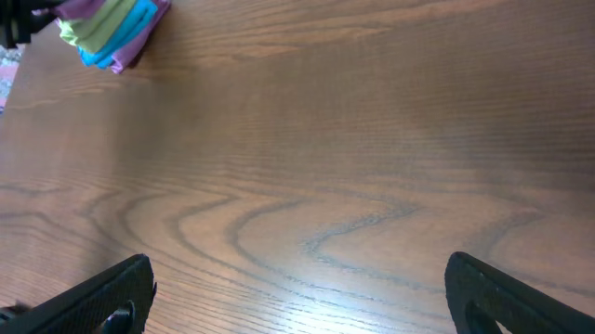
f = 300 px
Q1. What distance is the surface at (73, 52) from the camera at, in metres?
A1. around 0.644 m

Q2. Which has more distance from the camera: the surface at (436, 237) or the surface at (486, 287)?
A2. the surface at (436, 237)

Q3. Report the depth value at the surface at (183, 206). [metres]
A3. around 0.382 m

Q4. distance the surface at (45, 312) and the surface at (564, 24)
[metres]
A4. around 0.344 m

